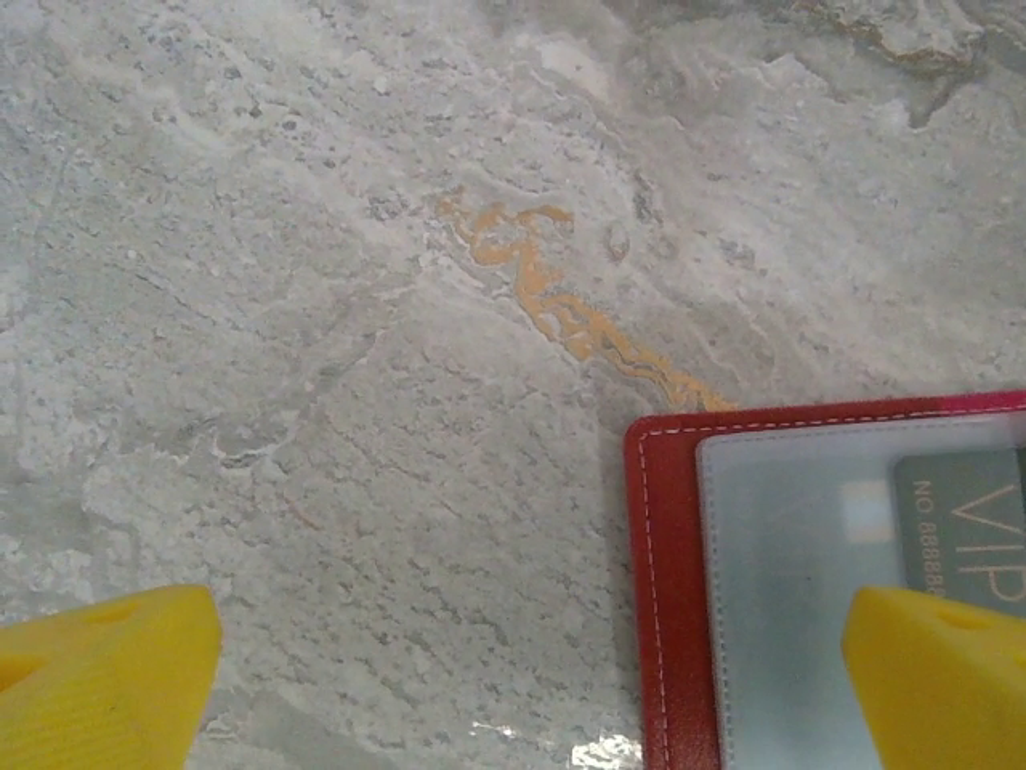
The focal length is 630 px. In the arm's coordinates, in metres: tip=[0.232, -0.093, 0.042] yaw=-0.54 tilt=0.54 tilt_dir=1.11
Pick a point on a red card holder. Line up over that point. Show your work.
Red card holder: pixel (664, 509)
Going straight down, the gripper lands at: (536, 580)
Error right in the image ≈ 0.025 m
Error up in the image ≈ 0.014 m
Image right, in the arm's axes = (cos(yaw), sin(yaw)) = (cos(-0.54), sin(-0.54)) = (0.858, -0.514)
Image up, in the arm's axes = (-sin(yaw), cos(yaw)) = (0.514, 0.858)
Move = error right * image right + error up * image up = 0.025 * (0.858, -0.514) + 0.014 * (0.514, 0.858) = (0.029, -0.001) m
Goal = tip + move = (0.232, -0.093) + (0.029, -0.001) = (0.261, -0.094) m
Length of the move = sqrt(0.029^2 + (-0.001)^2) = 0.029 m
Lined up to begin with (within 0.02 m)? 0.029 >= 0.02, so no
